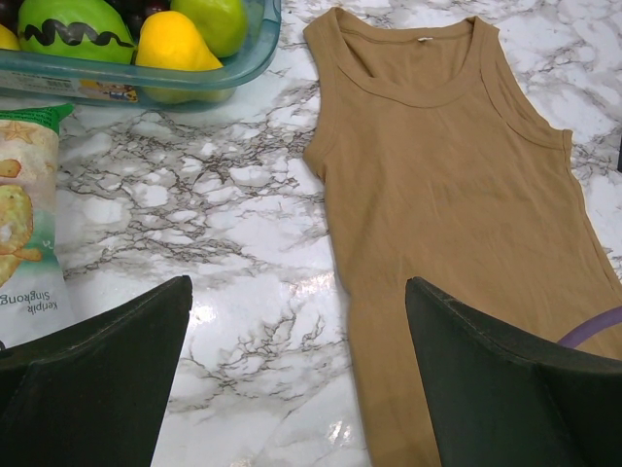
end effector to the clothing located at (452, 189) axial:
234 mm
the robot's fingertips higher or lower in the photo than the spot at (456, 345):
higher
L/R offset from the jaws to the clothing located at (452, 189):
162 mm right
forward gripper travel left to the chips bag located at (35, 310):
37 mm
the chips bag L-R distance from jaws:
171 mm left
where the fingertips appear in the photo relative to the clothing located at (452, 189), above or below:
below
